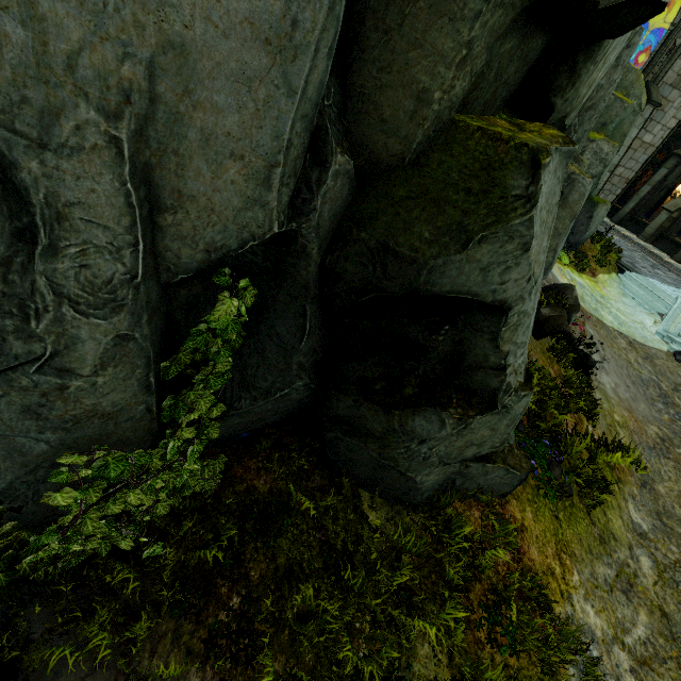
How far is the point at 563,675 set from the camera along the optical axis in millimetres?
4172

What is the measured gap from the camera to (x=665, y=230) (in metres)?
20.8

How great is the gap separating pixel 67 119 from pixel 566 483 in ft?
24.8

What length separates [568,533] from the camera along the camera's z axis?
18.4ft

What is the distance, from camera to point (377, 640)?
3752 mm

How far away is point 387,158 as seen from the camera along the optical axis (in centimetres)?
300

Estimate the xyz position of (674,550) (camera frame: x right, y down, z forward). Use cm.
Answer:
(647, 408, 661)

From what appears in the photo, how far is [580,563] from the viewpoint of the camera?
17.7ft

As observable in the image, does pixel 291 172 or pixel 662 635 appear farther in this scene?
pixel 662 635

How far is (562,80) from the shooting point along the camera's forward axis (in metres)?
3.73

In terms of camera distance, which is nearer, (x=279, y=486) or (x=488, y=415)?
(x=488, y=415)

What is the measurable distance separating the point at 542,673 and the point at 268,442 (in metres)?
4.31

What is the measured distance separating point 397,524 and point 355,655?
4.81ft

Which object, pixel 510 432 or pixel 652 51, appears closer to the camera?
pixel 510 432

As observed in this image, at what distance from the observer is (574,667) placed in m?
4.31

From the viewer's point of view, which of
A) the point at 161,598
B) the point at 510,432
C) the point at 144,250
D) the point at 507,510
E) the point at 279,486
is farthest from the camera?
the point at 507,510

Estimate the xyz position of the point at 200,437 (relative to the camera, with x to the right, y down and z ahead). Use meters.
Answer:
(-1.45, 1.01, 3.54)

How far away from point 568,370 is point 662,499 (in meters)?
3.47

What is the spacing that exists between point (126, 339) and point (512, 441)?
16.7 feet

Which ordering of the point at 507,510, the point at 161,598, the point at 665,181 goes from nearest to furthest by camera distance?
the point at 161,598 → the point at 507,510 → the point at 665,181

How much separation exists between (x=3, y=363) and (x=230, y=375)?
66.8 inches

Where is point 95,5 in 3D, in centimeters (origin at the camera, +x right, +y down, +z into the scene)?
(-103, -140, 143)

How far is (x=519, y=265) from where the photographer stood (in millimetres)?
3184
